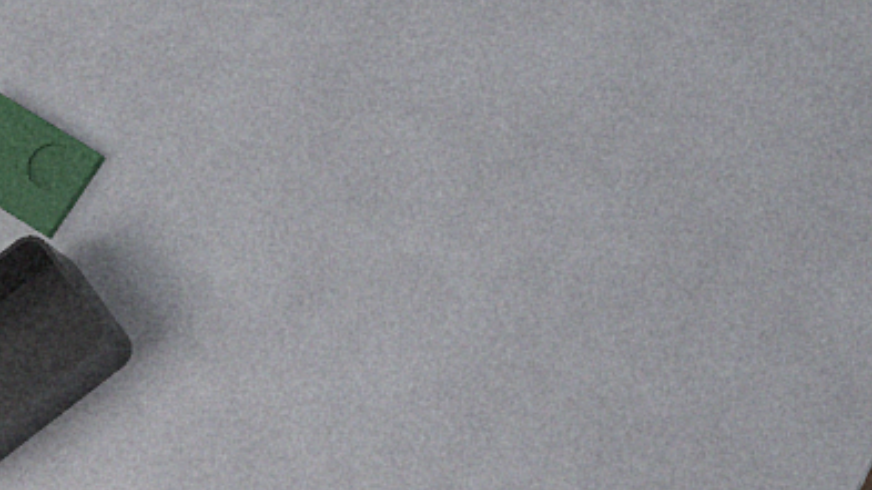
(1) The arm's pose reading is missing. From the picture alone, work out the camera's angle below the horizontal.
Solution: 76°
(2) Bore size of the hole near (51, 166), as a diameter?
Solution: 1 inch
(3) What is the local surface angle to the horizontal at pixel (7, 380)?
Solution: 0°
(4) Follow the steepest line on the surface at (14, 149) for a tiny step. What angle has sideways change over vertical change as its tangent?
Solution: 90°
